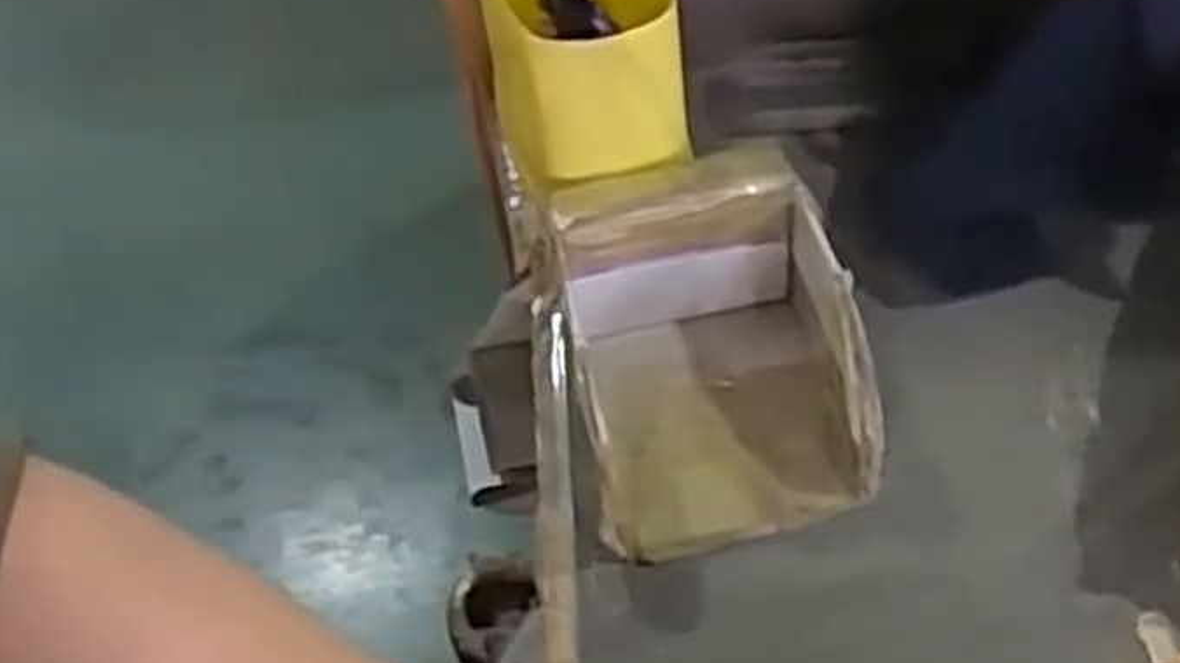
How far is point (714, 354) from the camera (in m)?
0.473
